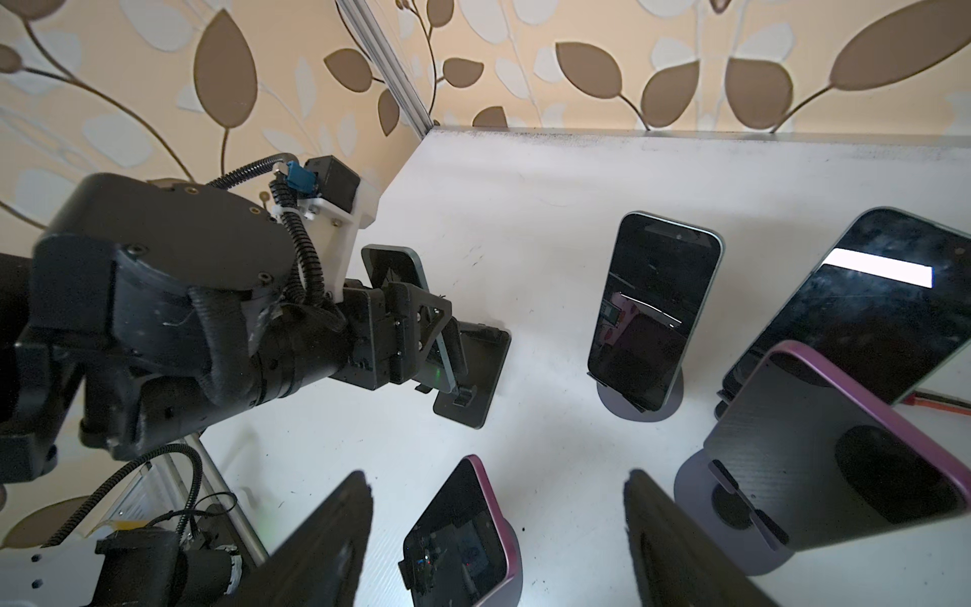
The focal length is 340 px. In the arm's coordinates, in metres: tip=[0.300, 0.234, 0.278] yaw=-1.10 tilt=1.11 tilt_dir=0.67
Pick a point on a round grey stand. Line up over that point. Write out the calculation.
Round grey stand: pixel (743, 545)
Spot straight below the gripper: (608, 532)
Error right in the image ≈ 0.100 m
Error up in the image ≈ -0.009 m
Image right, in the arm's axes = (cos(yaw), sin(yaw)) = (cos(-1.10), sin(-1.10)) = (0.454, -0.891)
Image up, in the arm's axes = (-sin(yaw), cos(yaw)) = (0.891, 0.454)
Move = error right × image right + error up × image up = 0.100 × (0.454, -0.891) + (-0.009) × (0.891, 0.454) = (0.037, -0.093) m
Target = tip + move = (0.300, 0.234) + (0.037, -0.093) = (0.337, 0.141) m
Distance to move = √(0.037² + (-0.093)²) = 0.100 m
Lined up to begin with (within 0.02 m)? 0.100 ≥ 0.02, so no
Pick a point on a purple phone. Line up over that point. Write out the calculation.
Purple phone: pixel (831, 466)
Spot straight below the gripper: (608, 532)
Error right in the image ≈ 0.120 m
Error up in the image ≈ 0.017 m
Image right, in the arm's axes = (cos(yaw), sin(yaw)) = (cos(-1.10), sin(-1.10)) = (0.454, -0.891)
Image up, in the arm's axes = (-sin(yaw), cos(yaw)) = (0.891, 0.454)
Move = error right × image right + error up × image up = 0.120 × (0.454, -0.891) + 0.017 × (0.891, 0.454) = (0.070, -0.099) m
Target = tip + move = (0.300, 0.234) + (0.070, -0.099) = (0.370, 0.135) m
Distance to move = √(0.070² + (-0.099)²) = 0.121 m
Lined up to begin with (within 0.02 m)? 0.121 ≥ 0.02, so no
